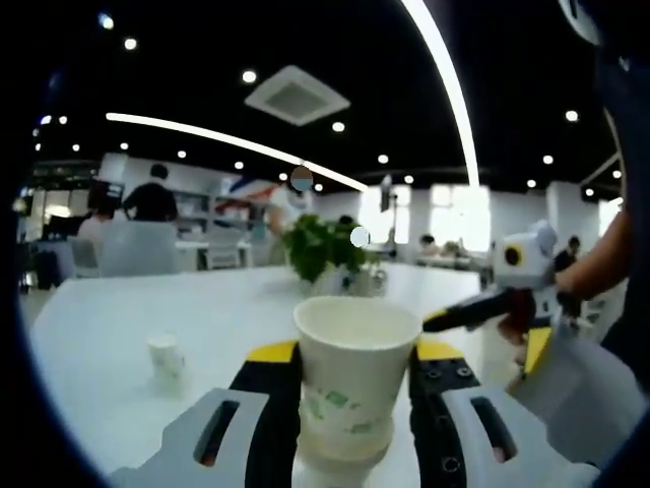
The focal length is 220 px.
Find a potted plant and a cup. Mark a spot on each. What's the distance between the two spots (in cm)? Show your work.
Potted plant: pixel (323, 258), depth ≈ 74.5 cm
Cup: pixel (350, 322), depth ≈ 11.0 cm
Gap across the image ≈ 8.3 cm
Depth gap = 74.5 - 11.0 = 63.5 cm
Straight-line distance = √(gap across the image² + depth gap²) = √(8.3² + 63.5²) = 64.0 cm
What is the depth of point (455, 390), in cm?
5.7
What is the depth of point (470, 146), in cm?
264.9
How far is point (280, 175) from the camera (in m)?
5.95
